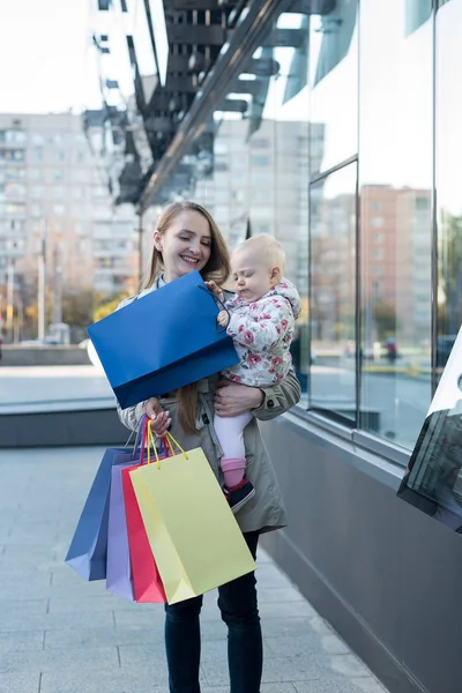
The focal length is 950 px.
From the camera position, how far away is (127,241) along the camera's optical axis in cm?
3241

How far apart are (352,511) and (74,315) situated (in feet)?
220

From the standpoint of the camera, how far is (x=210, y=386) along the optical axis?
2949mm

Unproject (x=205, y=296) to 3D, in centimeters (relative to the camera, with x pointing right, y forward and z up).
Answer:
(-8, 276, 15)

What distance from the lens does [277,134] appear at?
726 cm

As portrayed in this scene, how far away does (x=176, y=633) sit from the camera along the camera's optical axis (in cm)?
298

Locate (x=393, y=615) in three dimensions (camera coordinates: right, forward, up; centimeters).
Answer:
(60, 350, -99)

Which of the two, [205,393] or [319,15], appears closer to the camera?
[205,393]

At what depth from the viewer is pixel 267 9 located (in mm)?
6586

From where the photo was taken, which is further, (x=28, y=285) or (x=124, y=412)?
(x=28, y=285)

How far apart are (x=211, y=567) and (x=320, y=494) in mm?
2062

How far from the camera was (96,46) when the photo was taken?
35.9ft

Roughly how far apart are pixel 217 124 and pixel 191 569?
8.63 metres

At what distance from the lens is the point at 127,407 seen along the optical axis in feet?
9.10

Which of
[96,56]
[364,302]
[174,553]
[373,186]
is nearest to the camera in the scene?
[174,553]

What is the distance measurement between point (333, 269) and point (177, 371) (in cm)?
676

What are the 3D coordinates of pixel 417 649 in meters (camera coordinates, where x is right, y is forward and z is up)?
(0.63, 3.23, -1.03)

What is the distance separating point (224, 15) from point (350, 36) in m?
2.75

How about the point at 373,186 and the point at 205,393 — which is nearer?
the point at 205,393

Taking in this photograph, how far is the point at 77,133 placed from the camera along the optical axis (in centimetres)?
3497

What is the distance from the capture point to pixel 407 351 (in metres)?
14.5

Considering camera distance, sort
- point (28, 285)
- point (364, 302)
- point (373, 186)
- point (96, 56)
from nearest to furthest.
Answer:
1. point (364, 302)
2. point (373, 186)
3. point (96, 56)
4. point (28, 285)

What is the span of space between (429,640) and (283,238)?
14.8 ft
